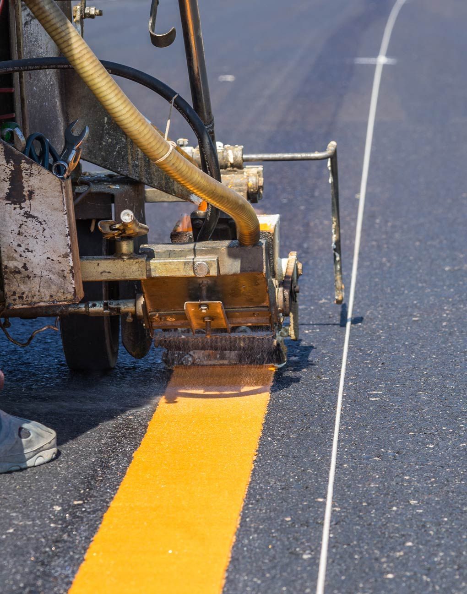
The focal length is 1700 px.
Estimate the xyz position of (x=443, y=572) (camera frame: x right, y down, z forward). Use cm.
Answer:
(61, 80, 490)

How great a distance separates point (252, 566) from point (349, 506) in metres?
0.73

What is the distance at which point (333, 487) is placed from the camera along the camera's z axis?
5.85m

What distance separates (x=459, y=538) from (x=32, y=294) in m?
2.02

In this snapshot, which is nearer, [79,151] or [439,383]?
[79,151]

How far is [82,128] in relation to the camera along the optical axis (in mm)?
7492

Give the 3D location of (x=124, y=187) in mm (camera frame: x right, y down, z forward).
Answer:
(-491, -493, 7641)

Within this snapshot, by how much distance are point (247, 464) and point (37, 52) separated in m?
2.06

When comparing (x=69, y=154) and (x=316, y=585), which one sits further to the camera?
(x=69, y=154)

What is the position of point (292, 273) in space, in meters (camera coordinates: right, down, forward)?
(0.29, -0.11, 8.28)

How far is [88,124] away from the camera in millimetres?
7434

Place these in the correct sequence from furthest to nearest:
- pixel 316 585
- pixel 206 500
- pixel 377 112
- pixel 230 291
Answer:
pixel 377 112 → pixel 230 291 → pixel 206 500 → pixel 316 585

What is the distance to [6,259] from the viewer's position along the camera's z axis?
631 cm

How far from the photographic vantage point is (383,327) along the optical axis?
956 cm

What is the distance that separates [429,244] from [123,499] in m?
7.46

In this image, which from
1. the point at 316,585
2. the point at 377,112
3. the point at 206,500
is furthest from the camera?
the point at 377,112

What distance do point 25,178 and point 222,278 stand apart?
127 cm

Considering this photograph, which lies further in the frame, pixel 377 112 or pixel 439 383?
pixel 377 112

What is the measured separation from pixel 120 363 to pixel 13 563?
3669 mm

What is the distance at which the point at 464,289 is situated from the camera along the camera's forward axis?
10.9m

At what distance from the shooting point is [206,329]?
7.30 m

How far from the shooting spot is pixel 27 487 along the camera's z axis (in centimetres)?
589

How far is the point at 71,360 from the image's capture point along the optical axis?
816 centimetres
